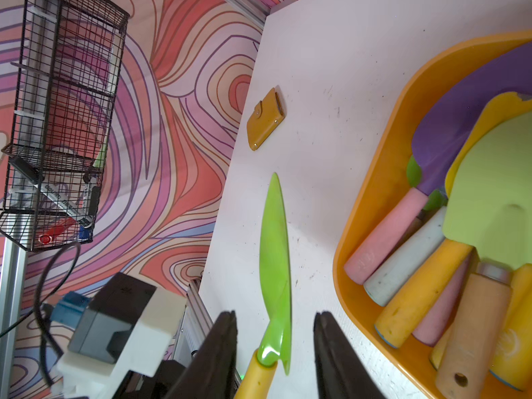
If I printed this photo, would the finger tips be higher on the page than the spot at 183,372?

yes

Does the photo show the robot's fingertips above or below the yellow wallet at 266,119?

below

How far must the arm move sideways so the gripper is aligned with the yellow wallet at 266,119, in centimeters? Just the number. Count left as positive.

+3.0

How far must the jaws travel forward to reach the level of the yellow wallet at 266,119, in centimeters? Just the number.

42.7

